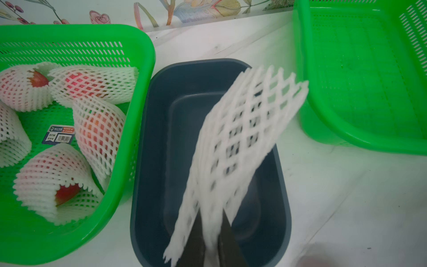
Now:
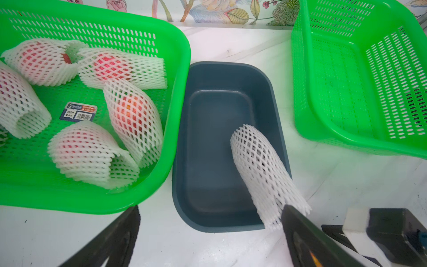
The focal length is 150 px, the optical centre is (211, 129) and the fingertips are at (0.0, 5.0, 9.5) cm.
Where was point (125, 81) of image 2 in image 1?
[95, 97]
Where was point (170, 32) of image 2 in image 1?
[134, 37]
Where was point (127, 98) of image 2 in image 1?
[90, 116]
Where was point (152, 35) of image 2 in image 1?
[119, 44]
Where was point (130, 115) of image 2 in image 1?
[92, 135]
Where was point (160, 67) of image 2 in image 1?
[130, 77]
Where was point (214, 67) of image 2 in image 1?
[191, 68]
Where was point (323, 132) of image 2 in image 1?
[333, 132]
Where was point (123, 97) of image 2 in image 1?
[86, 116]
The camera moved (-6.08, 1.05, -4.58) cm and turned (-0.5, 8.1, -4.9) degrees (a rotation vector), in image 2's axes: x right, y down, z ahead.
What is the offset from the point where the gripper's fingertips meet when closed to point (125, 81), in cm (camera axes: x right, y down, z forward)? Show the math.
Match in image 1: (95, 97)
Lens distortion: small
With the camera's turn undone = (95, 97) rotated by (0.5, -8.1, 4.9) degrees = (60, 79)
Disparity in x = 60 - 125 = -65 px
Pixels from centre = 60 - 211 = -151 px
Depth = (focal length * move right - pixels from centre * move ahead) / disparity = (150 * (-6.08) - (-151) * (-4.58)) / (-65) = (-912 - 691.58) / (-65) = -1603.58 / (-65) = 24.7 cm
Right of the camera ≈ -14.2 cm
Down from the camera ≈ -7.5 cm
Offset = (right, down, depth) - fingertips = (-14.2, -7.5, 24.7) - (0.0, 5.0, 9.5) = (-14.2, -12.5, 15.2) cm
Between the fingers? no
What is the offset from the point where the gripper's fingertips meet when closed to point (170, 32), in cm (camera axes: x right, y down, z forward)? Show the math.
Match in image 1: (134, 37)
Lens distortion: small
With the camera's turn undone = (134, 37) rotated by (0.5, -8.1, 4.9) degrees = (114, 19)
Disparity in x = 114 - 170 = -56 px
Pixels from centre = 114 - 211 = -97 px
Depth = (focal length * move right - pixels from centre * move ahead) / disparity = (150 * (-6.08) - (-97) * (-4.58)) / (-56) = (-912 - 444.26) / (-56) = -1356.26 / (-56) = 24.2 cm
Right of the camera ≈ -6.6 cm
Down from the camera ≈ -14.7 cm
Offset = (right, down, depth) - fingertips = (-6.6, -14.7, 24.2) - (0.0, 5.0, 9.5) = (-6.6, -19.7, 14.7) cm
Between the fingers? no
